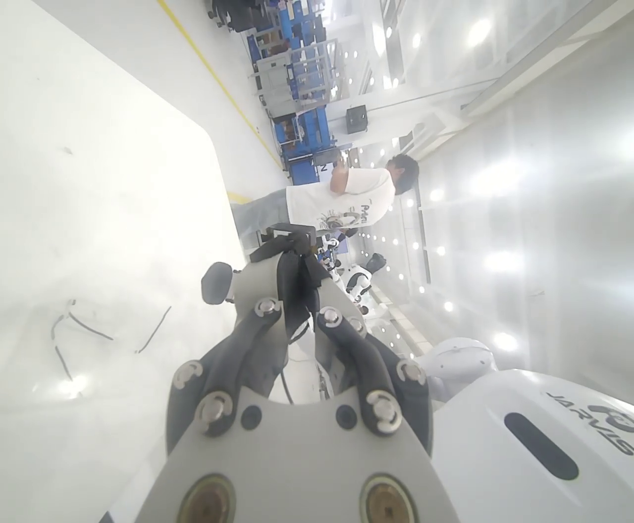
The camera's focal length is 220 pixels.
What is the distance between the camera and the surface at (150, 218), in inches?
15.5

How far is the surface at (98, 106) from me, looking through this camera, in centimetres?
33.5

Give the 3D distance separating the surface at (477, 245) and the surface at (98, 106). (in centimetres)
500.9

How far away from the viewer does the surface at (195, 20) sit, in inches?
91.4

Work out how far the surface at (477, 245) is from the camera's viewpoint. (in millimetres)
3986

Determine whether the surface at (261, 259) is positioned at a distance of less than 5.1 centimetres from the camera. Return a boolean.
False

